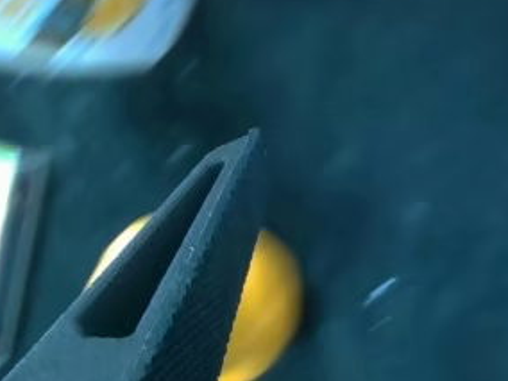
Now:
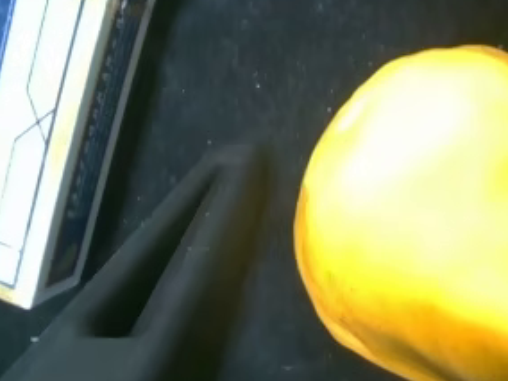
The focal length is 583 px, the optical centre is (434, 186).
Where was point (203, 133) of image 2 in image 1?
[71, 264]
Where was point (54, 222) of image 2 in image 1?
out of view
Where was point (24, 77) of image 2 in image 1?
out of view
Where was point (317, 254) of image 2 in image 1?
hidden
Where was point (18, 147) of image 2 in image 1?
out of view
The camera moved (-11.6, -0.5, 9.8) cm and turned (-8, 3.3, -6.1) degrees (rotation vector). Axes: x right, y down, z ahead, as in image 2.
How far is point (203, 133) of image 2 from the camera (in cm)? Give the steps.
Match in image 1: (71, 264)
Lens distortion: small
With the camera's turn undone = (71, 264) rotated by (8, -3.3, 6.1) degrees = (22, 142)
Disparity in x = 22 − 203 = -181 px
Pixels from centre = 22 − 434 = -412 px
Depth = (focal length × move right − pixels from centre × move ahead) ÷ disparity = (583 × (-11.6) − (-412) × 9.8) ÷ (-181) = (-6762.8 − (-4037.6)) ÷ (-181) = -2725.2 ÷ (-181) = 15.1 cm
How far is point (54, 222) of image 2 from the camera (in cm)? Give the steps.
Match in image 1: out of view, so can't triangulate
Depth ≈ 13.6 cm
